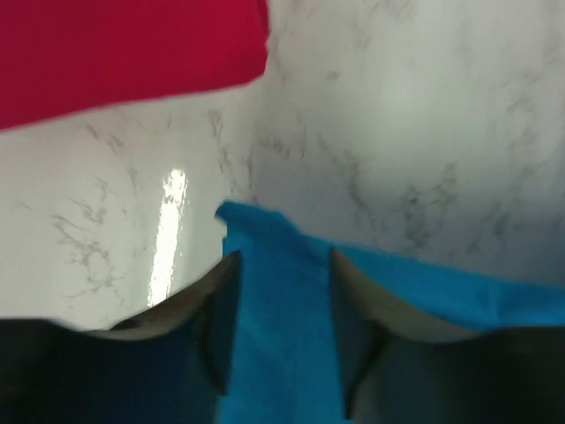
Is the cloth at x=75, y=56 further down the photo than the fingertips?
No.

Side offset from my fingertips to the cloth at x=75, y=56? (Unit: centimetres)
12.1 cm left.

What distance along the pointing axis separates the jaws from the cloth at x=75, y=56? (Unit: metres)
Approximately 0.116 m.

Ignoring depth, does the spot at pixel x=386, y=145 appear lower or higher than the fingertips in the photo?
Higher.

